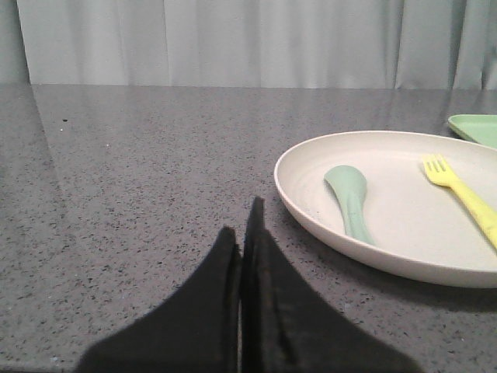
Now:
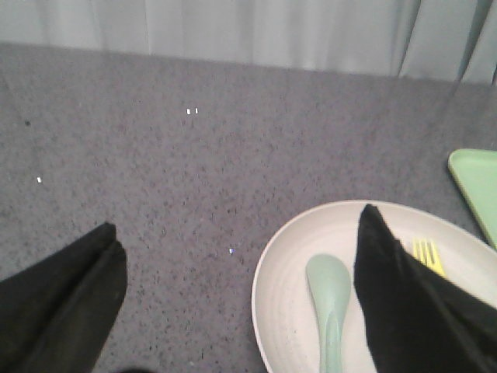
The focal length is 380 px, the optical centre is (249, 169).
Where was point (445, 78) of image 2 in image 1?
[437, 87]
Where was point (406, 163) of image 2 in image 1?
[409, 128]
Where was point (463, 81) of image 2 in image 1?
[455, 87]
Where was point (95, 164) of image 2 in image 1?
[125, 136]
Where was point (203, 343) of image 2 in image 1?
[231, 221]
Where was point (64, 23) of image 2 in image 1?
[97, 64]
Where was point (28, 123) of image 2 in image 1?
[65, 119]
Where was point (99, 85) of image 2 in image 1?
[127, 101]
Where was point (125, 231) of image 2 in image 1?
[153, 166]
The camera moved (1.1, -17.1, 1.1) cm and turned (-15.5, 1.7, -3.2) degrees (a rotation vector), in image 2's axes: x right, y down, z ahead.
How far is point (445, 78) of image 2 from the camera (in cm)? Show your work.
Match in image 1: (437, 87)
Lens distortion: small
Corrected for the turn = (437, 87) rotated by (15.5, -1.7, 3.2) degrees = (448, -16)
Shift in y = -16 − 78 = -94 px
Pixels from centre = -16 − 169 = -185 px
Depth = (focal length × move down − pixels from centre × move ahead) / shift = (380 × (-17.1) − (-185) × 1.1) / (-94) = (-6498 − (-203.5)) / (-94) = -6294.5 / (-94) = 67.0 cm
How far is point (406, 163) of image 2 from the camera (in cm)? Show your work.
Match in image 1: (409, 128)
Lens distortion: small
Corrected for the turn = (409, 128) rotated by (15.5, -1.7, 3.2) degrees = (411, 29)
Shift in y = 29 − 163 = -134 px
Pixels from centre = 29 − 169 = -140 px
Depth = (focal length × move down − pixels from centre × move ahead) / shift = (380 × (-17.1) − (-140) × 1.1) / (-134) = (-6498 − (-154)) / (-134) = -6344 / (-134) = 47.3 cm
